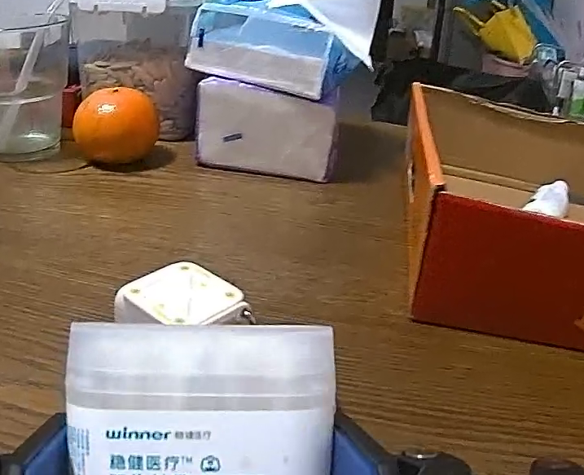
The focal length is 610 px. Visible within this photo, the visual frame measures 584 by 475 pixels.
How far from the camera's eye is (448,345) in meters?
0.288

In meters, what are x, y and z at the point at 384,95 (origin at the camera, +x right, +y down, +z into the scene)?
(0.235, -0.350, 1.475)

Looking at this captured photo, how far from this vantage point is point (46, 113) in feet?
1.419

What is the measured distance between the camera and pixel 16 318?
0.267 m

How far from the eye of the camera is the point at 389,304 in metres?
0.315

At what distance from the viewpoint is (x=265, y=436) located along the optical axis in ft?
0.415

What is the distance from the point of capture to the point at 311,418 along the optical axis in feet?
0.424

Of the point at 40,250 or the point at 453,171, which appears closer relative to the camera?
the point at 40,250

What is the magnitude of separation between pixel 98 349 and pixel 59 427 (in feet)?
0.070

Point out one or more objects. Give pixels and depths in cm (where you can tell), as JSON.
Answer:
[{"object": "clear cotton bud box", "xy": [202, 459]}, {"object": "glass", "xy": [17, 89]}, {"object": "white cube", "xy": [179, 295], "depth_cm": 24.2}, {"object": "open orange cardboard box", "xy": [573, 271], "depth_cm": 27.1}]

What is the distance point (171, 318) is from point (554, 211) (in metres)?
0.279

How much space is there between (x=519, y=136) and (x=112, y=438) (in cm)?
43.3

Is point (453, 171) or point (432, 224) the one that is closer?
point (432, 224)

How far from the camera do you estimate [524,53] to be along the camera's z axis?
7.787ft

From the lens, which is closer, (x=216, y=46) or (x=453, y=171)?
(x=216, y=46)

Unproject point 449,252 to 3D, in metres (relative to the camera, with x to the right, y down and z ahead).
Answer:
(0.074, 0.007, 0.279)

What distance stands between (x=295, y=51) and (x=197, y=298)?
0.739ft

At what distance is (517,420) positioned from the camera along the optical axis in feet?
0.802
